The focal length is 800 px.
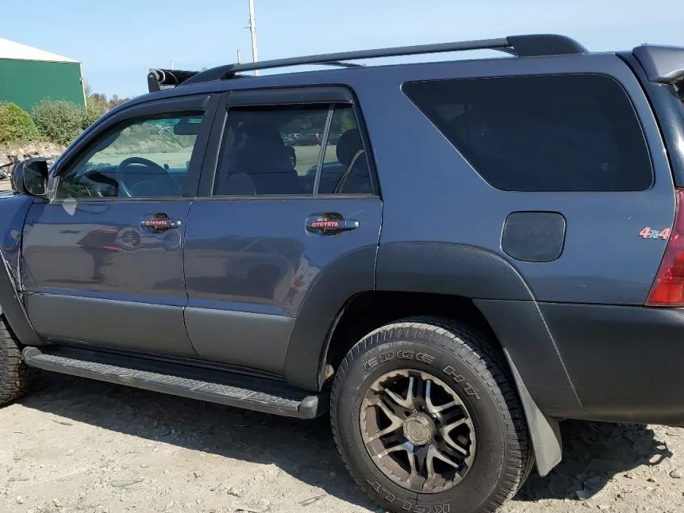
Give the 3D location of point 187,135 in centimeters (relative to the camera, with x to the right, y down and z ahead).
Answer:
(-80, -63, 413)

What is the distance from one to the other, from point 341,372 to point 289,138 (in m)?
1.14

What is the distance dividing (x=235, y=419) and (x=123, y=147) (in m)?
1.67

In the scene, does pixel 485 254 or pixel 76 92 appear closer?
pixel 485 254

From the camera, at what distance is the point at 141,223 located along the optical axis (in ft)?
13.2

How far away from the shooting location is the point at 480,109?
3.24 meters

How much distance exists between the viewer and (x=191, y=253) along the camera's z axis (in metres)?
3.84

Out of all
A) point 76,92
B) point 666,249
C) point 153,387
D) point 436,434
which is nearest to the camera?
point 666,249

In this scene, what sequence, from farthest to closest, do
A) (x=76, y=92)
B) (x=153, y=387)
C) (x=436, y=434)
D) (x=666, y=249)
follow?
(x=76, y=92) > (x=153, y=387) > (x=436, y=434) > (x=666, y=249)

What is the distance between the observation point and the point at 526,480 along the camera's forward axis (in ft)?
12.3

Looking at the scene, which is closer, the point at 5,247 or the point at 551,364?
the point at 551,364

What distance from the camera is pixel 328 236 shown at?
3.45 metres

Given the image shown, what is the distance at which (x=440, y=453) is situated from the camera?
3.33 meters

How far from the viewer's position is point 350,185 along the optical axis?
3511 mm

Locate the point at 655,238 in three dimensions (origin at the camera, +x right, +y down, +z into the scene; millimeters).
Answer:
(1102, -63, 2808)

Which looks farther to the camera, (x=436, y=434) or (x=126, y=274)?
(x=126, y=274)

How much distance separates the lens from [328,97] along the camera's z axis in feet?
12.0

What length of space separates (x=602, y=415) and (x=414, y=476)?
32.5 inches

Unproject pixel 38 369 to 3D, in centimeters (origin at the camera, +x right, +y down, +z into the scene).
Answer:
(-184, 68, 479)

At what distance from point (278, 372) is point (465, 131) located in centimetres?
140

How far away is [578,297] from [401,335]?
29.5 inches

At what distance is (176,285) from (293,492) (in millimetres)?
1150

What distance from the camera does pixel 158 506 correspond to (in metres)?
3.61
